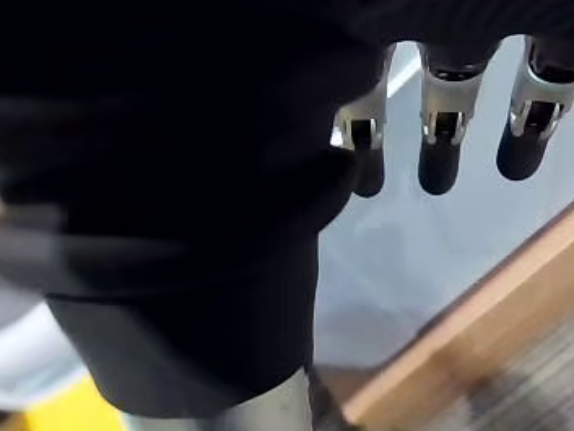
In terms of distance to the camera, between pixel column 340, row 197 and pixel column 417, row 417 the larger belongs to pixel column 417, row 417.
Looking at pixel column 457, row 426 and pixel column 277, row 345, the one further back is pixel column 457, row 426.
The image puts pixel column 262, row 309 at a depth of 2.3 inches.
Comparing how far pixel column 90, row 303 and pixel column 10, row 422 are from the camera, the nearer is pixel column 90, row 303.
